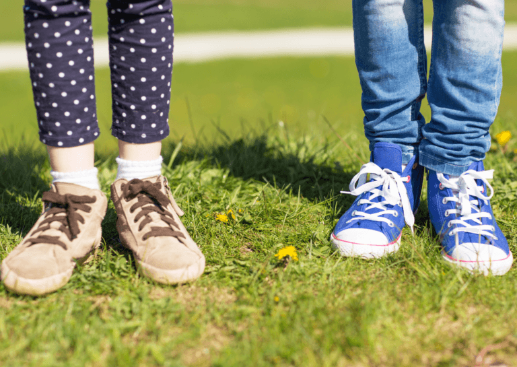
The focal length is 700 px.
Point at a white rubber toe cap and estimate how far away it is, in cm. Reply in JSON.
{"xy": [480, 258], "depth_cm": 76.6}
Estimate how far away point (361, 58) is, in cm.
85.8
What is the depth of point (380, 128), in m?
0.863
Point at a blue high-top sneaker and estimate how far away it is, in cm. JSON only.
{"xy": [379, 205], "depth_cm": 83.5}
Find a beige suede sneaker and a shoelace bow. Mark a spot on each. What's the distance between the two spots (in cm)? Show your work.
Beige suede sneaker: at (155, 231), depth ≈ 77.4 cm
Shoelace bow: at (387, 192), depth ≈ 83.6 cm
Offset in the image plane ≈ 27.0 cm
Depth offset = 83.6 − 77.4 = 6.2 cm
Distance = √(offset in the image plane² + depth offset²) = √(27.0² + 6.2²) = 27.7 cm
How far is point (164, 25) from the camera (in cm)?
77.7
